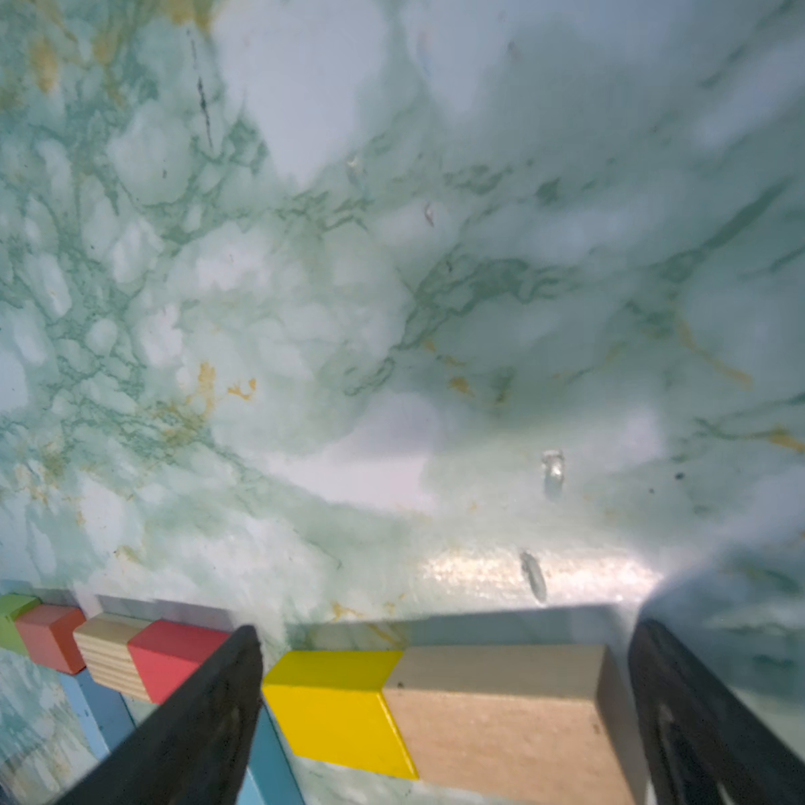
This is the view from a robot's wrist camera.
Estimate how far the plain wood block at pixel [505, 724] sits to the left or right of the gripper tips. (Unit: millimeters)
Right by 15 mm
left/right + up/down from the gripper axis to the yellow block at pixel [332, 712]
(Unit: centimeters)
Left by 3.1 cm, then down by 5.0 cm
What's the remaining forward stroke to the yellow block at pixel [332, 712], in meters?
0.017 m
